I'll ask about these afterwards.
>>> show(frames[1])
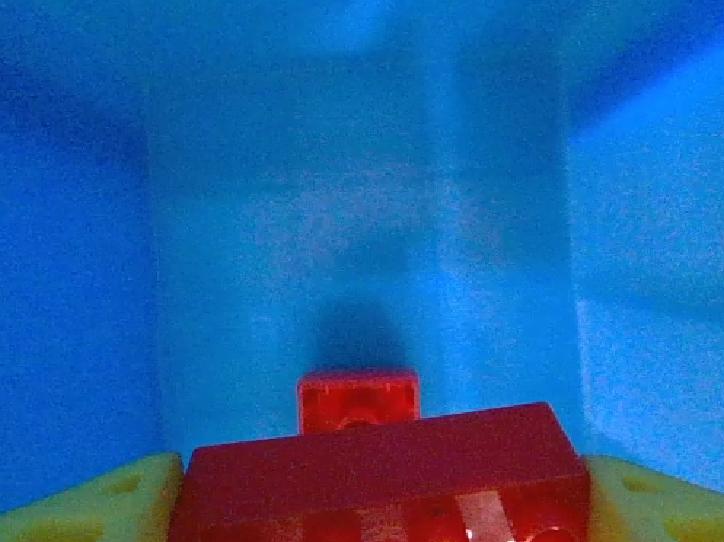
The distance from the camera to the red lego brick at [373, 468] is 9 cm.
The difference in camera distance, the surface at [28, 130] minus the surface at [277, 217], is -6 cm.
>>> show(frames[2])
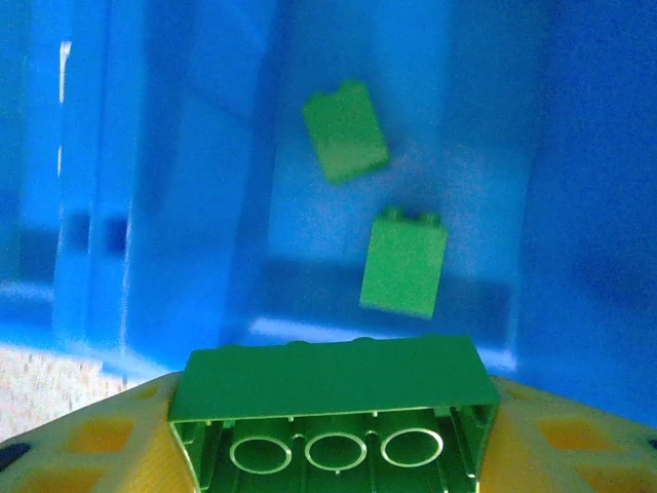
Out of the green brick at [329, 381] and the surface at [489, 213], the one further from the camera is the surface at [489, 213].
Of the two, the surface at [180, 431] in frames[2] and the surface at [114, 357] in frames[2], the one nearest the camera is the surface at [180, 431] in frames[2].
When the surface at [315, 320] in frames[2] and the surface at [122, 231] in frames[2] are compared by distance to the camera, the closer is the surface at [122, 231] in frames[2].
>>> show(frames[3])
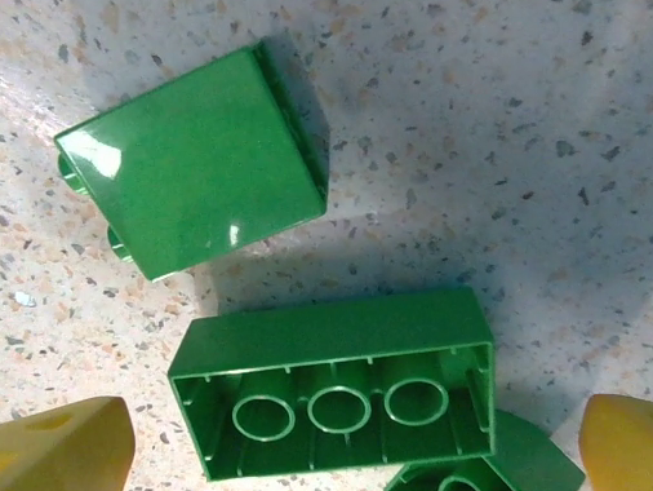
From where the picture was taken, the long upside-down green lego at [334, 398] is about 11 cm away.
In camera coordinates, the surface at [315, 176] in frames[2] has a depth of 21 cm.
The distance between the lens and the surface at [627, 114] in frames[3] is 10 cm.
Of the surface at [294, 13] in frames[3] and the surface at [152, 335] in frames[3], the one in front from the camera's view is the surface at [294, 13] in frames[3].
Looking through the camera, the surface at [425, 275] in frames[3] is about 11 cm away.
